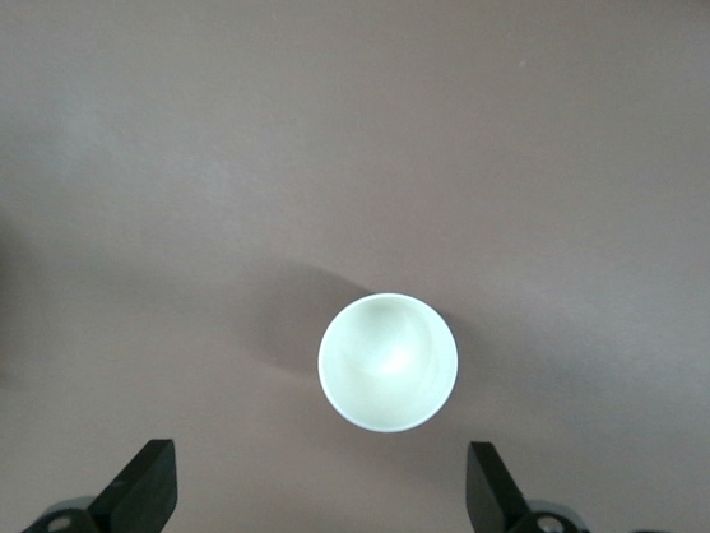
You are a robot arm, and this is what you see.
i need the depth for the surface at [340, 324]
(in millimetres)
281 millimetres

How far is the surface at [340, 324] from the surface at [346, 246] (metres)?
0.084 metres

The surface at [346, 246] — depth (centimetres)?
35.1 centimetres

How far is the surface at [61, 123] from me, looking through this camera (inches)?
13.4 inches

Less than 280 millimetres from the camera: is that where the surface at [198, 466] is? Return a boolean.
False

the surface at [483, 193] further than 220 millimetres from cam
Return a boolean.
True

